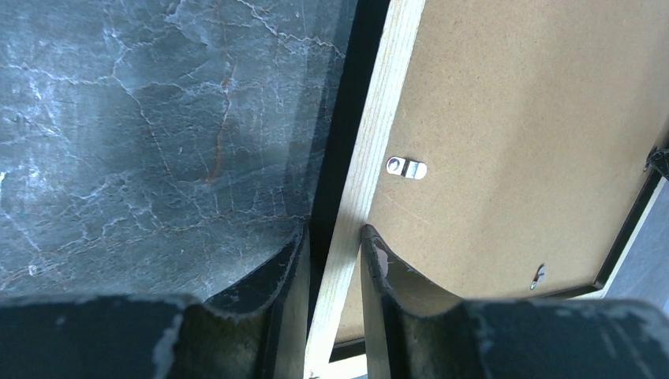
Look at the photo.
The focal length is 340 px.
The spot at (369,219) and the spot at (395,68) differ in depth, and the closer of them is the spot at (395,68).
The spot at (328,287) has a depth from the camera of 5.7 in.
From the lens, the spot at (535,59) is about 6.7 in away.
